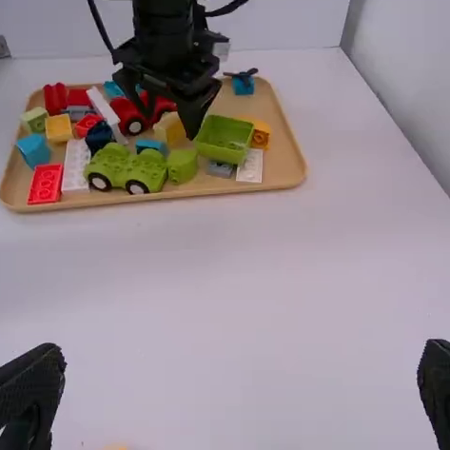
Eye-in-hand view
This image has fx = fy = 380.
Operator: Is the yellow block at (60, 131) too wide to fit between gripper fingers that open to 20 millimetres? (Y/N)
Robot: Y
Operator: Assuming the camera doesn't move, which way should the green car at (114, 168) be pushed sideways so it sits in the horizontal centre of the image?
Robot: right
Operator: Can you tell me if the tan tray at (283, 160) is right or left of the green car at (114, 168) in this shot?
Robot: right
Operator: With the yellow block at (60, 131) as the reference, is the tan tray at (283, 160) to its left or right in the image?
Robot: right
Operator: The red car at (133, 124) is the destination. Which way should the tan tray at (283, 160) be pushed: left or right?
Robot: left
